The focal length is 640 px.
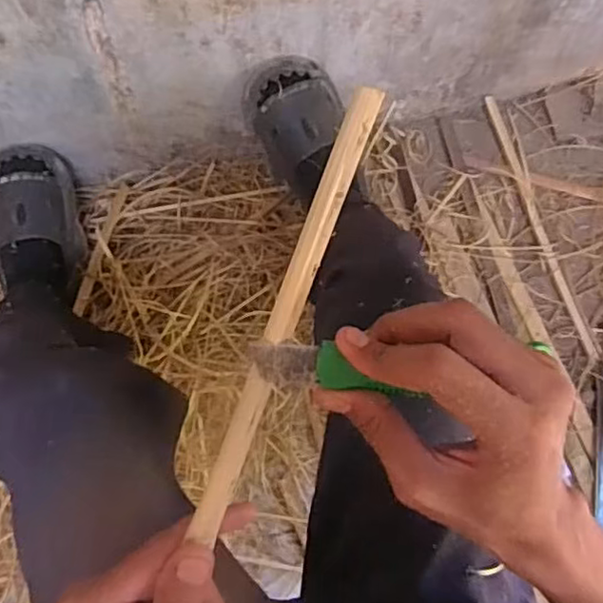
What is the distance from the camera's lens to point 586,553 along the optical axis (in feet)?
1.07

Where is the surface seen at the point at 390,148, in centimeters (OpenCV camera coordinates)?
(14.4, -24.6, 103.9)

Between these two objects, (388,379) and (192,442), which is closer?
(388,379)

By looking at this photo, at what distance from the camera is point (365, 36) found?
2.861ft

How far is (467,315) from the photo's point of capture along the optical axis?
0.29 m

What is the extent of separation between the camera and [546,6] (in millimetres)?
910

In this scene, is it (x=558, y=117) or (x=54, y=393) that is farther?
(x=558, y=117)

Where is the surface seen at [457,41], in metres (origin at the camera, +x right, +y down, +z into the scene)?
(0.226, -0.376, 0.932)

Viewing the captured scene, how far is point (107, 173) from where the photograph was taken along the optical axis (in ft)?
3.28

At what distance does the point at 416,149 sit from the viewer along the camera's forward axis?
106.7 centimetres

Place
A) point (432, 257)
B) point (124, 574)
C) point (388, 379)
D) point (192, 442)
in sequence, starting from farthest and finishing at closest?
point (432, 257), point (192, 442), point (124, 574), point (388, 379)

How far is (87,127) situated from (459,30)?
541mm

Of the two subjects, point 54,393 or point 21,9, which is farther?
point 21,9

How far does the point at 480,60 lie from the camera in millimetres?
984

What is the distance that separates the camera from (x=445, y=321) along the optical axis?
288 millimetres

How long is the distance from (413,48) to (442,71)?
0.321 feet

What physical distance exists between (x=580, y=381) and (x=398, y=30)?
22.07 inches

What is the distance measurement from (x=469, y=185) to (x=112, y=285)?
1.890 ft

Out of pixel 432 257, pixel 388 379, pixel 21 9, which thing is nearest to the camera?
pixel 388 379

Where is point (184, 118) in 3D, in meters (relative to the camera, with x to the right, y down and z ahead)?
(-0.173, -0.269, 0.947)

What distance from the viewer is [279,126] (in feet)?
2.96

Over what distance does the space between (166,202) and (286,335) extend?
30.75 inches

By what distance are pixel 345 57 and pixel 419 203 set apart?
0.827ft
